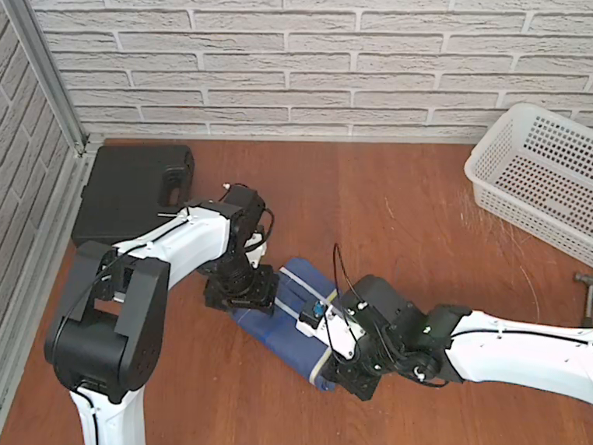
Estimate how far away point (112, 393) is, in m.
0.531
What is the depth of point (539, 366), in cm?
53.4
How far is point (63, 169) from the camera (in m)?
1.228
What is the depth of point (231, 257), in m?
0.803
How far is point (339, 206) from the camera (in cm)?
112.0
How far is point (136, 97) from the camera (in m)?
1.189
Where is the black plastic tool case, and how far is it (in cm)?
(128, 186), 107.1 cm
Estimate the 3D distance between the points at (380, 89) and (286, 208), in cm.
31.6
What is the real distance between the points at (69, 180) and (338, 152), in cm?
58.4
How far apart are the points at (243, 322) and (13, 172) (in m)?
0.502
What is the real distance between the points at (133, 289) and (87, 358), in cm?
7.4
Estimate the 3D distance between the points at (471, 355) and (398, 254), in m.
0.456
